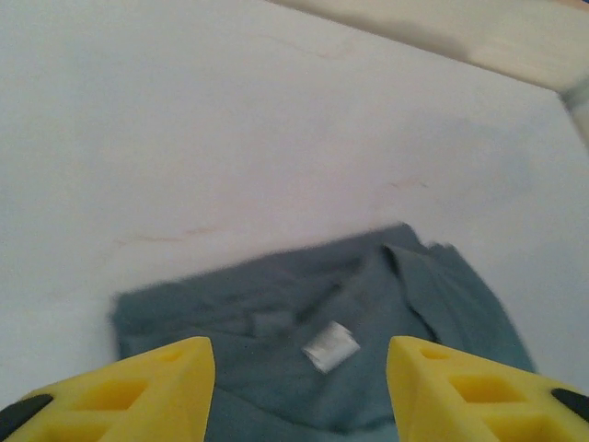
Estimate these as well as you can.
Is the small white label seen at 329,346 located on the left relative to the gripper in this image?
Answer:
No.
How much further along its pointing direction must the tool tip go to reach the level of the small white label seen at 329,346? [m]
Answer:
Looks like 0.091 meters.
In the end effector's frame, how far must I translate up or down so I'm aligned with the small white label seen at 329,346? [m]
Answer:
Go 0.088 meters down.
